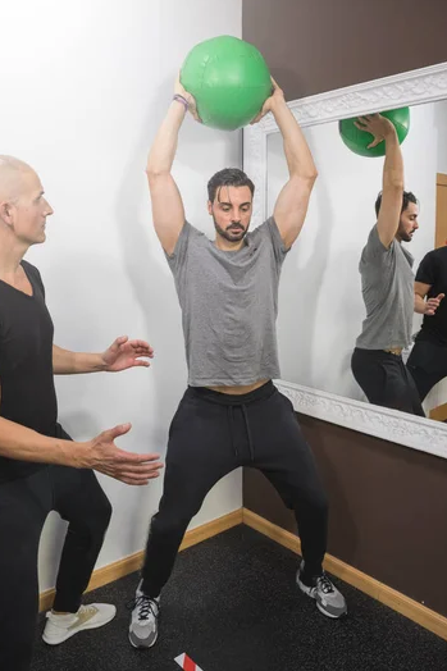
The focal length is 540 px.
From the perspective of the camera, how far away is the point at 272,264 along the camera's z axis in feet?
6.30

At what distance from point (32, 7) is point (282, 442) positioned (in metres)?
1.78

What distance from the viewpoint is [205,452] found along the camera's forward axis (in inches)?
74.4

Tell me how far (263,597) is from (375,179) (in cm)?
172

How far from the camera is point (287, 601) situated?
2.22 metres

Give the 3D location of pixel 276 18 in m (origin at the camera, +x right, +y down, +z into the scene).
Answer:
(0.23, -1.40, 2.35)

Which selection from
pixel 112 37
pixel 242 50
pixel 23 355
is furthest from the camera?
pixel 112 37

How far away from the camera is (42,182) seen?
2.00m

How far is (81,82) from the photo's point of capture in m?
2.06

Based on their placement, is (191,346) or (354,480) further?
(354,480)

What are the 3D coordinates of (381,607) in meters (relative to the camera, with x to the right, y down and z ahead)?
(0.63, 1.08, 2.19)

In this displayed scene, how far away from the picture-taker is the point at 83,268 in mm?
2155

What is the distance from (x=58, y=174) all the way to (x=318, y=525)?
163 cm

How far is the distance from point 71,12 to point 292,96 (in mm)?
939

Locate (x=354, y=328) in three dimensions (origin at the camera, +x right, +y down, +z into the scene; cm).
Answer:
(53, -3, 221)

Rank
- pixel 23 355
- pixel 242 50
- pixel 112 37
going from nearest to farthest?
1. pixel 23 355
2. pixel 242 50
3. pixel 112 37

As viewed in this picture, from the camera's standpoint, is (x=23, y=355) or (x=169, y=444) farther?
(x=169, y=444)

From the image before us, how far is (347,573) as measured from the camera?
2.35 meters

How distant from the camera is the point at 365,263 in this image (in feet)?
6.96

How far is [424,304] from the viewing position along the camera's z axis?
197 centimetres

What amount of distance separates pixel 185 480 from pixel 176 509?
10 cm

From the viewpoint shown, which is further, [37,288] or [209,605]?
[209,605]

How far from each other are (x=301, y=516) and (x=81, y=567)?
81 cm
